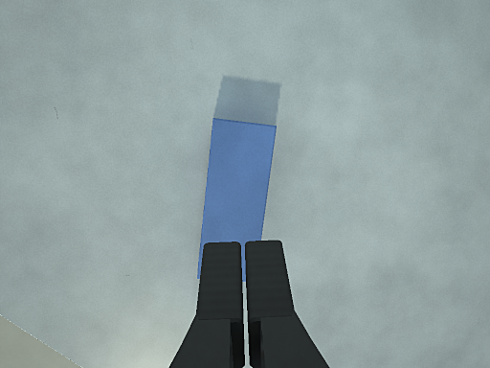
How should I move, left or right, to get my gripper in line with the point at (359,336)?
right

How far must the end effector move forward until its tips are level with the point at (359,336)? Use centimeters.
9.3 cm

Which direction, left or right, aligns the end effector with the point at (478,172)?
right

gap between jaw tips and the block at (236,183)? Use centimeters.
11.5 cm

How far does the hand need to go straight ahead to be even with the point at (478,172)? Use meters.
0.142 m

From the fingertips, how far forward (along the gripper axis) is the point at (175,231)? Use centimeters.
11.5 cm

